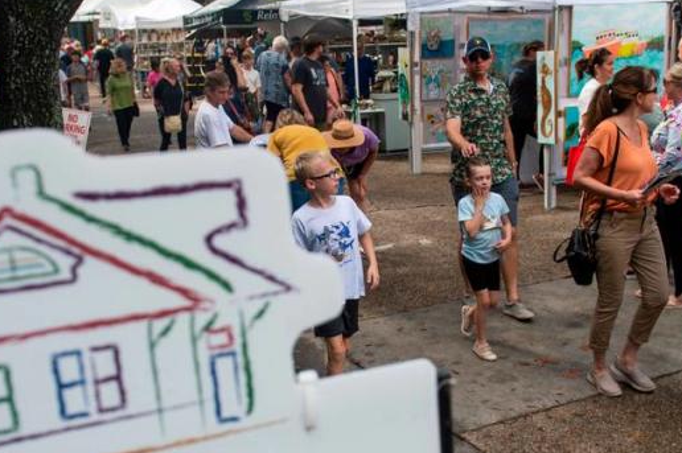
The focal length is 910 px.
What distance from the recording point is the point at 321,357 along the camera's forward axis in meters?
5.83

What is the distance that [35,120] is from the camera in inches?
281

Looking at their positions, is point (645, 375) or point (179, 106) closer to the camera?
point (645, 375)

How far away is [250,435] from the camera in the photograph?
1.35 metres

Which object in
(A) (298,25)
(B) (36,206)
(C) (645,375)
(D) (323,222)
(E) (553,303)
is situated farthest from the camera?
(A) (298,25)

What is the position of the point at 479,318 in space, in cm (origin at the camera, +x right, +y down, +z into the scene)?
(86, 58, 560)

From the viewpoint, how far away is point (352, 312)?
15.4ft

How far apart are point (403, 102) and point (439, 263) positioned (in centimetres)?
665

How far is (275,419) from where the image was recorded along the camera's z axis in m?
1.36

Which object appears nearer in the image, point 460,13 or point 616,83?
point 616,83

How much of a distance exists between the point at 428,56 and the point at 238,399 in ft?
38.9

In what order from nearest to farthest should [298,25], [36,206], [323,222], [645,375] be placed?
1. [36,206]
2. [323,222]
3. [645,375]
4. [298,25]

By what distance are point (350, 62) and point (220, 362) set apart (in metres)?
14.8

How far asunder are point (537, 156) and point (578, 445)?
7205 mm

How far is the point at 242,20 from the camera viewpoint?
70.0 ft

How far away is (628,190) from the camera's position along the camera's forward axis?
4614 mm

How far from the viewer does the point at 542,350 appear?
5.73 metres

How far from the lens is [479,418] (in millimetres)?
4786

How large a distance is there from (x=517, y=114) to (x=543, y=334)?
15.2 ft

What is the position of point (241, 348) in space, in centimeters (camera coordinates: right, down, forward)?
(-15, 18, 134)

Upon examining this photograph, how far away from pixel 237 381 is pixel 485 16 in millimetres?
11679

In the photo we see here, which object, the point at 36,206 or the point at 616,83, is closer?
the point at 36,206

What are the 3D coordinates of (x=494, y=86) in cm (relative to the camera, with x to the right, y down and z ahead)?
(109, -98, 641)
